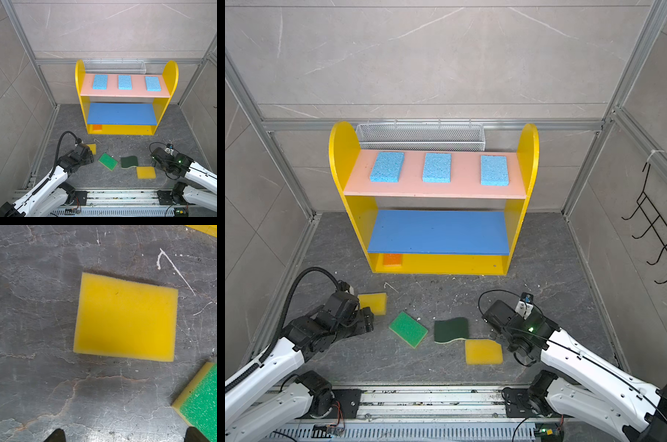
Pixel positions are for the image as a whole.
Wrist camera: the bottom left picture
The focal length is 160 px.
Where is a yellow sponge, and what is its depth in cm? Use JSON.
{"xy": [125, 316], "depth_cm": 15.4}
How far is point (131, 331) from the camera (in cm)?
15.4
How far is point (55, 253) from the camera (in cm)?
17.4
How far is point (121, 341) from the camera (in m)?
0.152
